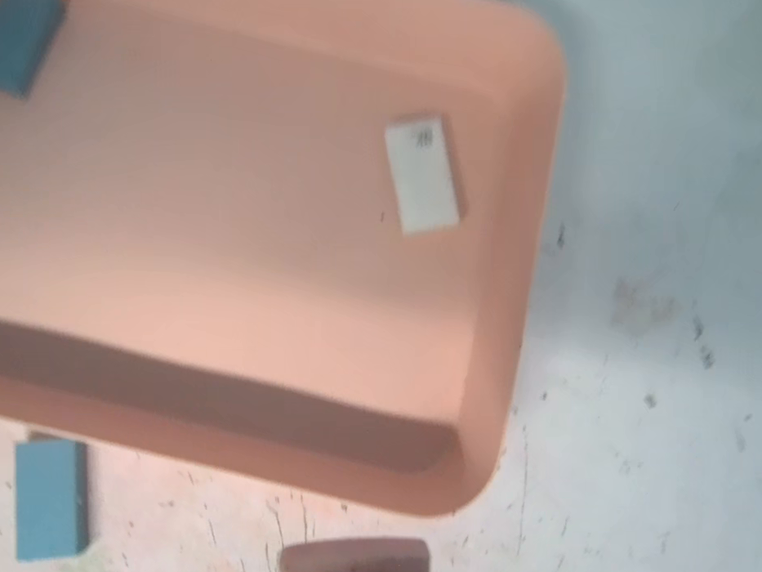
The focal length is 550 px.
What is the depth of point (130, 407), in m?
0.240
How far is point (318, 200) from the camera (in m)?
0.253
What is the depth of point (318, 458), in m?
0.239
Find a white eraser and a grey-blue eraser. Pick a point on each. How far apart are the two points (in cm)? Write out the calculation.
White eraser: at (415, 140), depth: about 25.5 cm
Grey-blue eraser: at (23, 20), depth: about 24.8 cm
Difference in the image plane: about 18.4 cm
Depth difference = 25.5 - 24.8 = 0.7 cm
Straight-line distance = sqrt(difference in the image plane^2 + depth difference^2) = sqrt(18.4^2 + 0.7^2) = 18.4 cm
